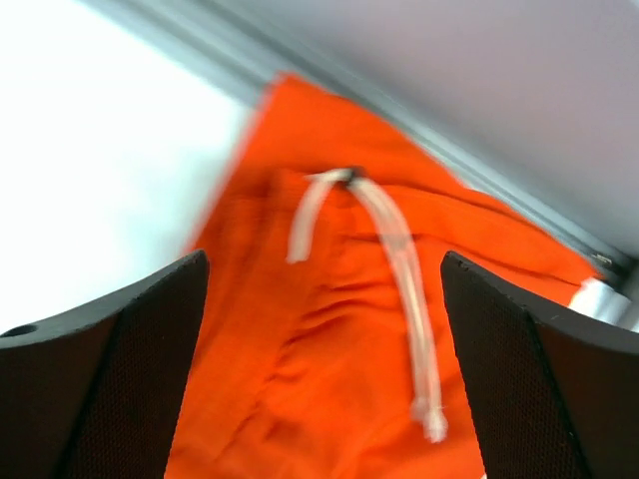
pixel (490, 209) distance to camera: 0.28 m
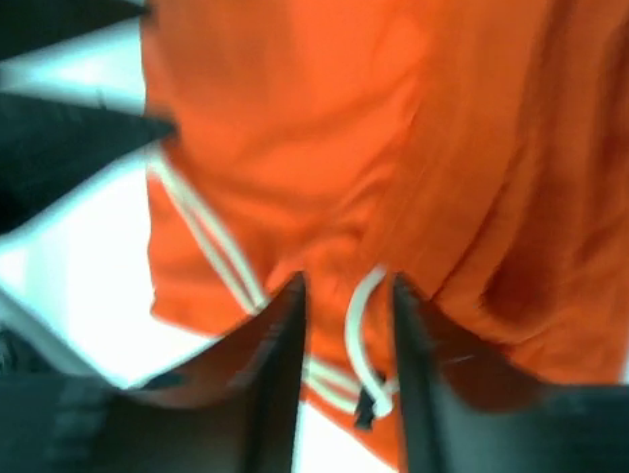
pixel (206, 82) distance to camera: 0.28 m
